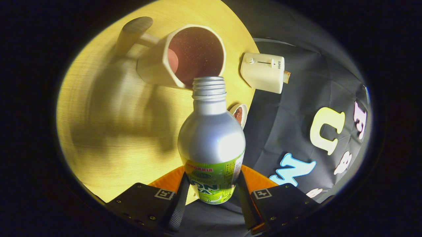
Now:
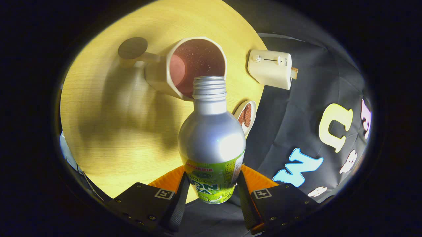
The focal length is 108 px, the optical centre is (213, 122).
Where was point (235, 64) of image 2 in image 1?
[228, 66]
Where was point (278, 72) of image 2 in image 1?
[271, 75]
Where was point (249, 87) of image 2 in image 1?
[240, 90]
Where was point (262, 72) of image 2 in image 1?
[255, 75]
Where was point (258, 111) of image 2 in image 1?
[249, 115]
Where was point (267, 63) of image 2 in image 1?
[260, 66]
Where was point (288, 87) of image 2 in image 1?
[279, 91]
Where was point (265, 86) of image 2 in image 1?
[256, 90]
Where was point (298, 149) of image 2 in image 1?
[289, 154]
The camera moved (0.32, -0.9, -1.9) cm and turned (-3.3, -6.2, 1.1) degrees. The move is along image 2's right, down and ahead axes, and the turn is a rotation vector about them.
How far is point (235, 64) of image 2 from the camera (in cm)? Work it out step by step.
Same point in image 1: (228, 66)
Lens distortion: too large to triangulate
Estimated depth ~ 33.2 cm
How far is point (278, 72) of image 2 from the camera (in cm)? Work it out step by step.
Same point in image 1: (271, 75)
Lens distortion: too large to triangulate
Estimated depth ~ 28.5 cm
